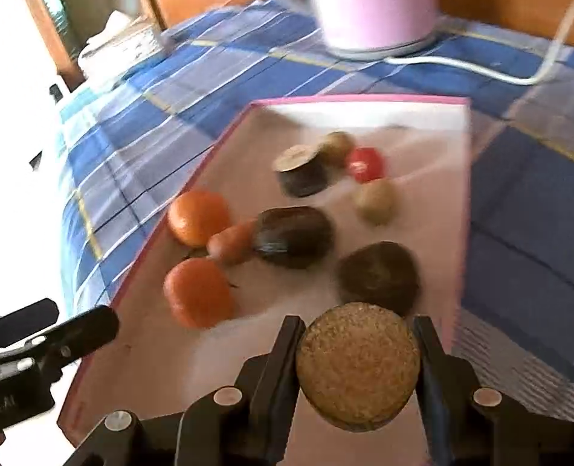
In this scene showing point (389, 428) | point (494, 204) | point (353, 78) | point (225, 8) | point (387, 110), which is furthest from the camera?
point (225, 8)

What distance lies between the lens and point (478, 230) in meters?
0.197

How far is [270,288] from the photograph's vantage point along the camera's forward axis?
0.211 metres

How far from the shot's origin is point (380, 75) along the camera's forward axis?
338 millimetres

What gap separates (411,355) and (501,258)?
0.130m

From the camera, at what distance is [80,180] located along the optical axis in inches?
15.95

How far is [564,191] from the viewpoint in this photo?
0.634ft

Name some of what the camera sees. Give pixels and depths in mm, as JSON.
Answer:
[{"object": "dark fruit", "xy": [379, 278], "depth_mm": 166}, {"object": "rough brown round fruit", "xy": [356, 366], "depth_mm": 86}]

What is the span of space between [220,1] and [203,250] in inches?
37.46

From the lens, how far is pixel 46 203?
43.3 cm

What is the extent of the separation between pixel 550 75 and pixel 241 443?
38.8 cm

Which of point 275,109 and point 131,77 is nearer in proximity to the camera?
point 275,109

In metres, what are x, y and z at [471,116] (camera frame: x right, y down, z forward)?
(0.145, -0.095, 0.261)

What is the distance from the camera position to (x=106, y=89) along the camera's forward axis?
634 millimetres

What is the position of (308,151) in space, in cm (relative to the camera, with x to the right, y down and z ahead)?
(1.4, -5.4, 24.4)

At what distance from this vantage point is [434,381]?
77mm

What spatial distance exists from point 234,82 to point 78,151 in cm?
25.1

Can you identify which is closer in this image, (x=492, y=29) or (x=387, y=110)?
(x=387, y=110)
